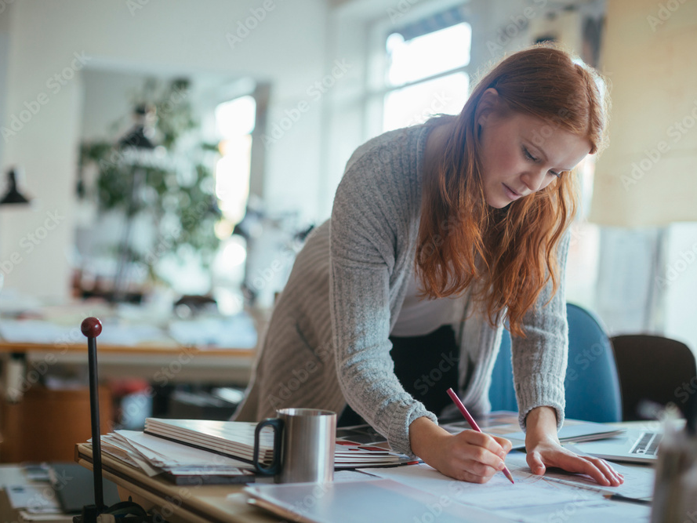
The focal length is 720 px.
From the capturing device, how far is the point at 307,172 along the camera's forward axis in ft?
19.2

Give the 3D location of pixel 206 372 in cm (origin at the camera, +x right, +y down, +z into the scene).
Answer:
(-55, 44, 283)

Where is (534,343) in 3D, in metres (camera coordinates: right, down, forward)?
(0.32, 0.14, 1.26)

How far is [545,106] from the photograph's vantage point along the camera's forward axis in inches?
40.2

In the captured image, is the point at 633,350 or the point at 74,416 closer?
the point at 633,350

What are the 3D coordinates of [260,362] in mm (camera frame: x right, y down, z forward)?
(-175, 202, 1443)

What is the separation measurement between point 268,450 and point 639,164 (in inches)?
107

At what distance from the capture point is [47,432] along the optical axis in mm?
2617

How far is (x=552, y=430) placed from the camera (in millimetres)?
1112

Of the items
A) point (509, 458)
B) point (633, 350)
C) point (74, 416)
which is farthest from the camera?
point (74, 416)

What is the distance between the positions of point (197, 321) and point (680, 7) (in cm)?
242

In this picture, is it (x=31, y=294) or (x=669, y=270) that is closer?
(x=669, y=270)

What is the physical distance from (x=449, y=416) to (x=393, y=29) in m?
4.79

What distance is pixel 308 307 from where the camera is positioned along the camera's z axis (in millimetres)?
1369

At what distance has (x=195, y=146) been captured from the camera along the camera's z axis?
6.36m

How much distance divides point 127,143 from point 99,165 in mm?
2848

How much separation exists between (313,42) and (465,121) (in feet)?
16.1

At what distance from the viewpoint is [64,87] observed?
5.03 m

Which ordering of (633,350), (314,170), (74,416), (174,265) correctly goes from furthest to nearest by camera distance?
(174,265) → (314,170) → (74,416) → (633,350)

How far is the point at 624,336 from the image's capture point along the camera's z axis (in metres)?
2.03

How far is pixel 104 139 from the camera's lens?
6.39 metres

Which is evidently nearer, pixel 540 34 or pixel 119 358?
pixel 119 358

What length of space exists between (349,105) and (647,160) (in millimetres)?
3165
